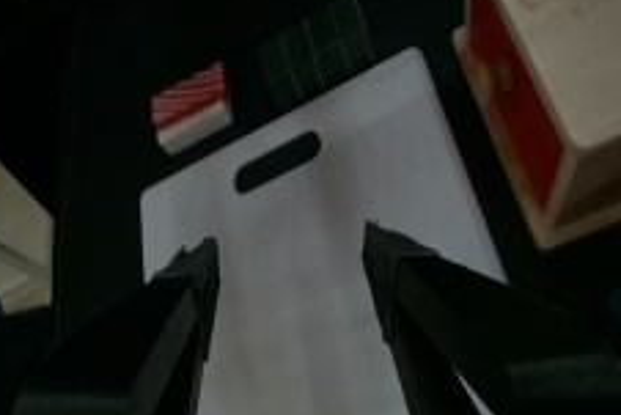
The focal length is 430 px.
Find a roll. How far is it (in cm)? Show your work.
Position in the image: (317, 48)
Opposite edges: (264, 80), (365, 25)
Apparent size = sqrt((365 - 264)^2 + (80 - 25)^2) = 115 px
Physical size ≈ 9.3 cm
Distance = focal length * physical size / apparent size = 430 * 9.3 / 115 = 34.8 cm
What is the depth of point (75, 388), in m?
0.073
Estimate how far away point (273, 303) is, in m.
0.342
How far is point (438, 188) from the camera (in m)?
0.324
